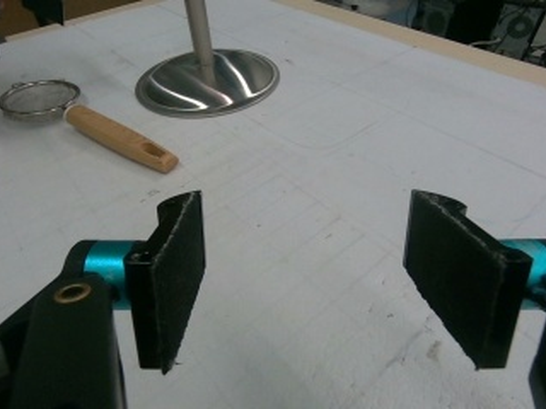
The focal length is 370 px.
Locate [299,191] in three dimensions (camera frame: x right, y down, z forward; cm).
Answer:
(1.8, -0.9, 25.9)

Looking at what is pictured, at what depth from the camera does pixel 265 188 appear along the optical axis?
26.4 centimetres

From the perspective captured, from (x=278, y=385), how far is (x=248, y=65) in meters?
0.32

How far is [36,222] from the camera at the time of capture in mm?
249

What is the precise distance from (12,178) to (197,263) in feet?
0.88

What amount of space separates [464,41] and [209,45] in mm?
1520

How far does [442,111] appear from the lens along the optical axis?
1.062 ft

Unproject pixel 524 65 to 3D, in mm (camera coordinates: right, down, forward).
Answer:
(262, -145, 387)

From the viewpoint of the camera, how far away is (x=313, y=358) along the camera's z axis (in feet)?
0.58

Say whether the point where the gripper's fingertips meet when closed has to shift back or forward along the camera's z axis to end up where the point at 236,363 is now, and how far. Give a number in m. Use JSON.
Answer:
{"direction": "forward", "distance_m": 0.064}

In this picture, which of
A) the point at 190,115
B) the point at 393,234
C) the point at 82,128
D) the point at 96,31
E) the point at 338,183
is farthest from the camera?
the point at 96,31

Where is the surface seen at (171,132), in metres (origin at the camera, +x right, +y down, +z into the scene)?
(-0.088, -0.063, 0.321)

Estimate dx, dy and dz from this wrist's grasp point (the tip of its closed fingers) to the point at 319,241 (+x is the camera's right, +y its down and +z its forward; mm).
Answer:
(21, 16, 115)

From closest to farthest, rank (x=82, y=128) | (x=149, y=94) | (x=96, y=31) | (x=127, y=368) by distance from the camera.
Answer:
1. (x=127, y=368)
2. (x=82, y=128)
3. (x=149, y=94)
4. (x=96, y=31)

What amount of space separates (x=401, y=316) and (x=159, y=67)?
13.58 inches

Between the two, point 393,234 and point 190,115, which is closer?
point 393,234

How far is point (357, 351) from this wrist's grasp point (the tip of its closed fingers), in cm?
9.7

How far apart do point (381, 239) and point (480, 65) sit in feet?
0.92

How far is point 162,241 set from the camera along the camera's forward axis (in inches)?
2.97

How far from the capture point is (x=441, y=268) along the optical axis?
8.8 centimetres

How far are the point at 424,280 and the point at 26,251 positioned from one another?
0.24 meters

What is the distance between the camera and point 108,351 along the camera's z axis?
0.05m

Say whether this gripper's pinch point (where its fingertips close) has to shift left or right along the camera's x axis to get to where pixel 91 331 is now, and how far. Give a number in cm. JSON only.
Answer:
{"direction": "left", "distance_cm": 3.4}

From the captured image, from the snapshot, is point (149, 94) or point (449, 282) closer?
point (449, 282)

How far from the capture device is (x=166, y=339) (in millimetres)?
72

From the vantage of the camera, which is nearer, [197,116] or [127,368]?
[127,368]

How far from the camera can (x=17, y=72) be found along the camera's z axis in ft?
1.40
